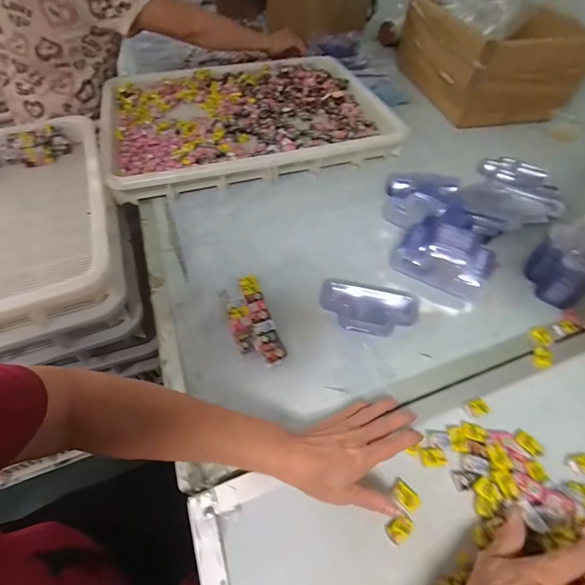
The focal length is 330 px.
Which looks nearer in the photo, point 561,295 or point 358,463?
point 358,463

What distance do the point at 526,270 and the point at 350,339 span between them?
13.40 inches

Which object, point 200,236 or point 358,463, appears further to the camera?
point 200,236

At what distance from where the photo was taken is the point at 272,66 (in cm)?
93.9

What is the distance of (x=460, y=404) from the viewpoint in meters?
0.423

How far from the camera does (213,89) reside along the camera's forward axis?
2.899ft

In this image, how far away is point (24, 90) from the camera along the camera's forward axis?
79.6 cm

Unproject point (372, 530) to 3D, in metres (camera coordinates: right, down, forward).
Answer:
(0.084, 0.251, 0.351)

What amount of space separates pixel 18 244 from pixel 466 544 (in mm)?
758

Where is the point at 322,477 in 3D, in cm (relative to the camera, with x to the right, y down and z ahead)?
(2.9, 18.0, 32.5)

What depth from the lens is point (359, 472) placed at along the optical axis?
333mm

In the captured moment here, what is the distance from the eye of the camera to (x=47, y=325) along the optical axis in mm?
483

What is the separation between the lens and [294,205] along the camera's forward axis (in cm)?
64.5

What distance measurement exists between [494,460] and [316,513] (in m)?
0.206

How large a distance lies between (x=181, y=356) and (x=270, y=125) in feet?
1.990

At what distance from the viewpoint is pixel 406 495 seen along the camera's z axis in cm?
35.4

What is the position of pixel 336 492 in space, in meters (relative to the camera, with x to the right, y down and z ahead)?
(0.043, 0.197, 0.329)

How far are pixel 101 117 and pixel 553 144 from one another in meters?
1.203

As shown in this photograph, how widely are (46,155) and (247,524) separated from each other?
30.05 inches

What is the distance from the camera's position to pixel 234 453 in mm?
320

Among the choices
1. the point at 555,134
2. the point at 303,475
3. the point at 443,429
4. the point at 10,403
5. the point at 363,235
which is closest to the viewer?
the point at 10,403

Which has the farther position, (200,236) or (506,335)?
(200,236)

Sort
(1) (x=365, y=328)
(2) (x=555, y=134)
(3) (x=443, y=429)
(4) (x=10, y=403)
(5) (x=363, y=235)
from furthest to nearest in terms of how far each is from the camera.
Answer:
1. (2) (x=555, y=134)
2. (5) (x=363, y=235)
3. (1) (x=365, y=328)
4. (3) (x=443, y=429)
5. (4) (x=10, y=403)
